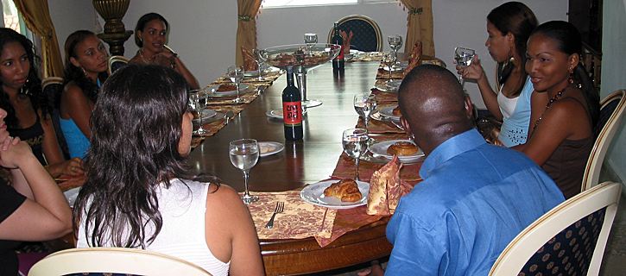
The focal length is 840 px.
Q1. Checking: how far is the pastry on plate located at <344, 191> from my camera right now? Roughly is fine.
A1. 2.7 meters

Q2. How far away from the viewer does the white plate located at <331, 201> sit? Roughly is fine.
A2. 2.7 meters

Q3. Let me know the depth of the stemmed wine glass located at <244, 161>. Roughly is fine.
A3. 2.7 meters

